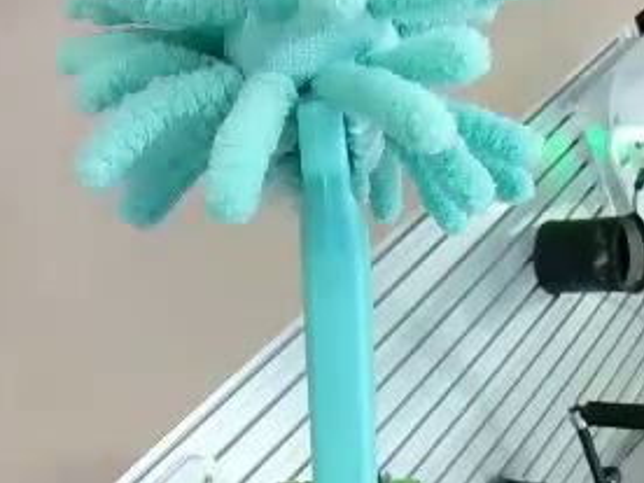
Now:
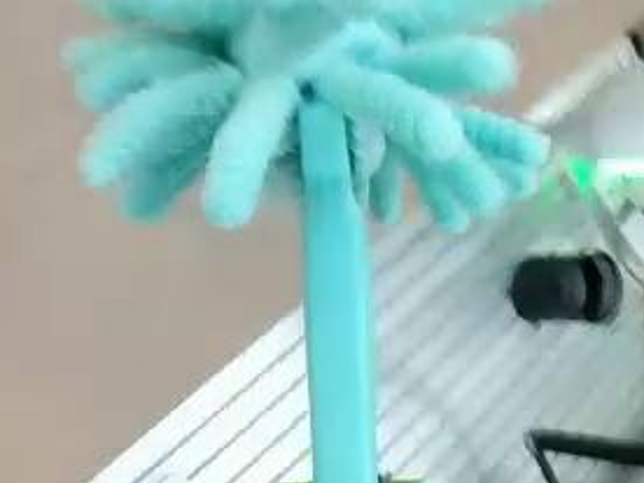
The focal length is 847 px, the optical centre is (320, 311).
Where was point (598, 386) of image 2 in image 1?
[610, 364]
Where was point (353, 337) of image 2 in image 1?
moved
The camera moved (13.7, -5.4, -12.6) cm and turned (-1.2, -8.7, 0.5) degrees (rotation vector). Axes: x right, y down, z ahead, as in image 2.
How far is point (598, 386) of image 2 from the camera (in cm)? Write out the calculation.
Same point in image 1: (610, 364)
Lens distortion: too large to triangulate
Depth by eye ~ 105.2 cm
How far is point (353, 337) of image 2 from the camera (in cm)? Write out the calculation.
Same point in image 1: it moved, so can't triangulate
Depth by eye ~ 12.1 cm
